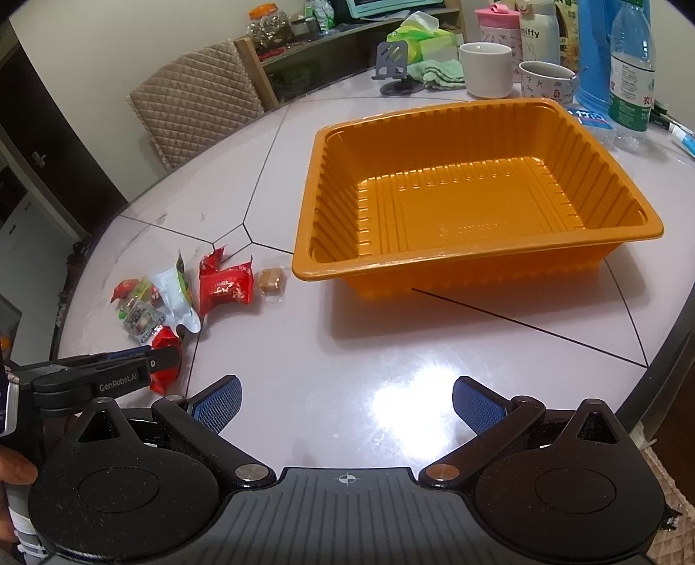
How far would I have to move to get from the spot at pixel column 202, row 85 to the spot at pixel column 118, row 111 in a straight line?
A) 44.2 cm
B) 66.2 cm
A)
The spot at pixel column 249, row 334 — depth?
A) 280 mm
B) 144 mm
A)
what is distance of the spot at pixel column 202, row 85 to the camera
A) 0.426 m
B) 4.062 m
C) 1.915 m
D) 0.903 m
D)
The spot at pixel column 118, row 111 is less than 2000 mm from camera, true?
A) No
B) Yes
B)
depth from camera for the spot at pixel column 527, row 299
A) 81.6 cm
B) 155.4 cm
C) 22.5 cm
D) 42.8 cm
C)
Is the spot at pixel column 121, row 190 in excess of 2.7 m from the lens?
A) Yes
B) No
B)
